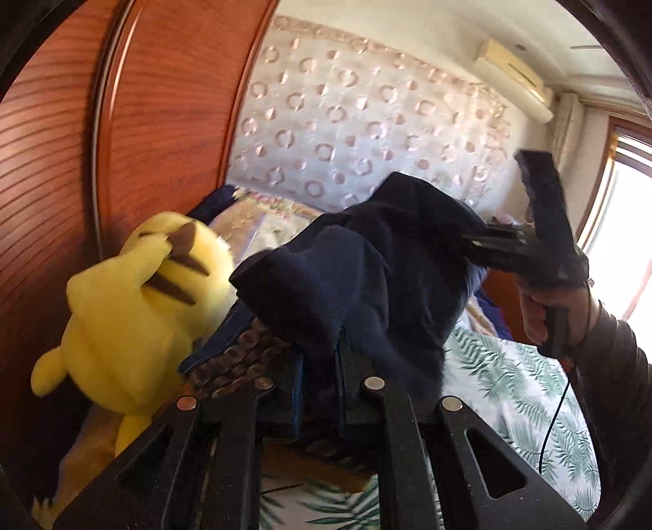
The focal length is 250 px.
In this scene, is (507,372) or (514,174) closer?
(507,372)

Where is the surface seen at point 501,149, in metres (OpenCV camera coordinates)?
(1.523, -1.046, 1.495)

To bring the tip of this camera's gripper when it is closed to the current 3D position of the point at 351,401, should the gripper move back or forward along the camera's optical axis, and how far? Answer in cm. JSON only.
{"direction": "back", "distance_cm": 5.8}

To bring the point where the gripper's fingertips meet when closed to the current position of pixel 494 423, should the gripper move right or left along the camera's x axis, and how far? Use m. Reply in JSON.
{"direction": "right", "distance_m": 0.221}

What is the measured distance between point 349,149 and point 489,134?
1199mm

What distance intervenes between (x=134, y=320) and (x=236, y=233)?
0.58 meters

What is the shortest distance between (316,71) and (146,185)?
155.2 cm

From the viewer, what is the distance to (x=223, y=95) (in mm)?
661

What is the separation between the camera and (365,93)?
1432 millimetres

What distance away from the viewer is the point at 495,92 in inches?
48.78

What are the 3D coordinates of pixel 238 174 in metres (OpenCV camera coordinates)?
(-0.635, -0.791, 1.807)

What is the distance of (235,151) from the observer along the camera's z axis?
170.9cm

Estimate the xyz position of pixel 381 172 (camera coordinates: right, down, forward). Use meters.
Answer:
(0.467, -0.776, 1.753)

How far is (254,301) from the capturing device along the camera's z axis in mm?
105

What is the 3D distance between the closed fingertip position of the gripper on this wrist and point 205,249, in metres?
0.34

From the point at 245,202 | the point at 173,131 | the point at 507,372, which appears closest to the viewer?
the point at 507,372

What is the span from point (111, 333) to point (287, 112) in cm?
182.5

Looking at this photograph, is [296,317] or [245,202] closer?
[296,317]

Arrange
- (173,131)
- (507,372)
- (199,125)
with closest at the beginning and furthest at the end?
1. (507,372)
2. (173,131)
3. (199,125)

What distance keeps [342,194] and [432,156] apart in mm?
777

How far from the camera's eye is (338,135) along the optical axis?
1622mm

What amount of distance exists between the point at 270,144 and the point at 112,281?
175.1cm

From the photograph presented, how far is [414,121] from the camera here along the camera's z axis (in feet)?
4.95

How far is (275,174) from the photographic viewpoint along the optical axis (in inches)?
70.92

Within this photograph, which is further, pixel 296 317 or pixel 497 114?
pixel 497 114

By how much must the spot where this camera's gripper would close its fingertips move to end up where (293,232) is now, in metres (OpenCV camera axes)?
(-0.100, -0.200, 0.848)

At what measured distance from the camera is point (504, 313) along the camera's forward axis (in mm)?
1459
